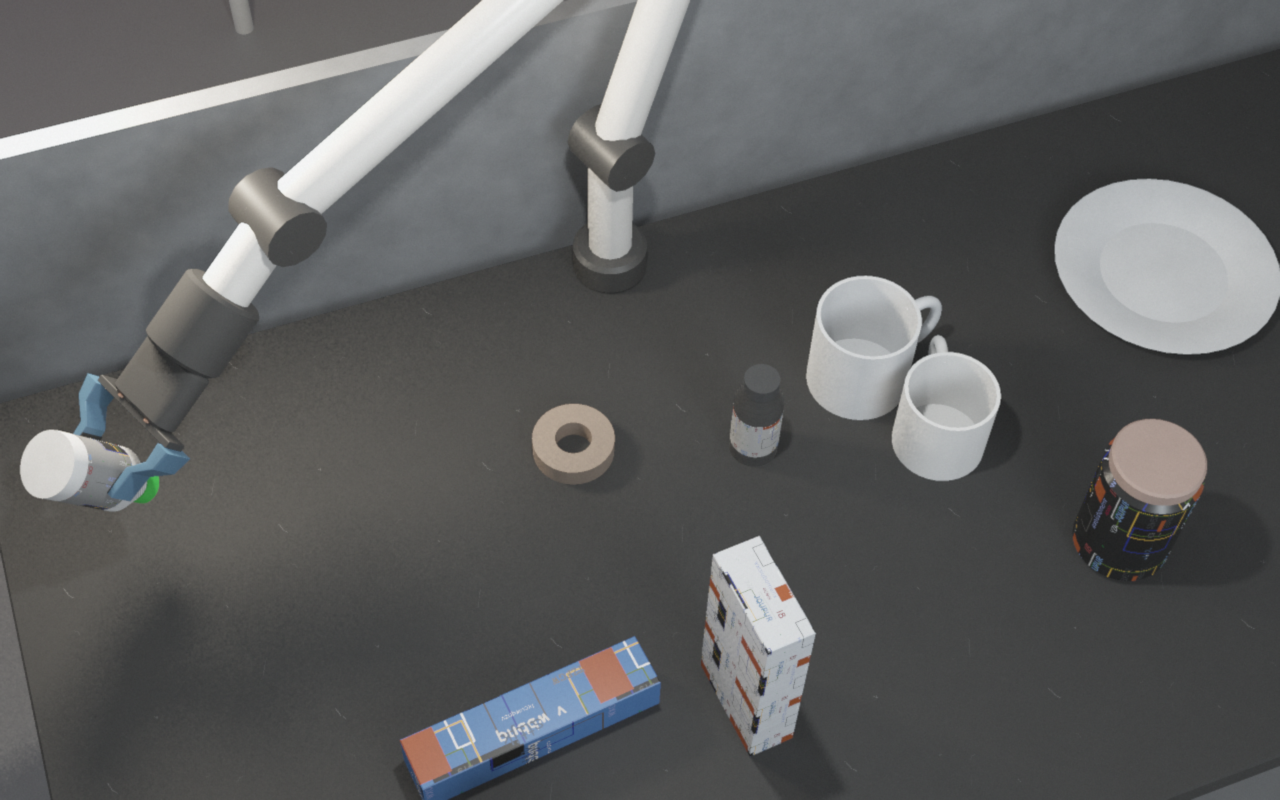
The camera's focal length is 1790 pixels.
pixel <606, 213> depth value - 1.58 metres
farther from viewpoint the mug at <865, 331> vs the bottle at <79, 471> - The mug
depth to the jar at <1140, 499> - 1.40 metres
depth of the box at <755, 645> - 1.27 metres
distant one of pixel <1187, 274>, pixel <449, 736> - Pixel <1187, 274>
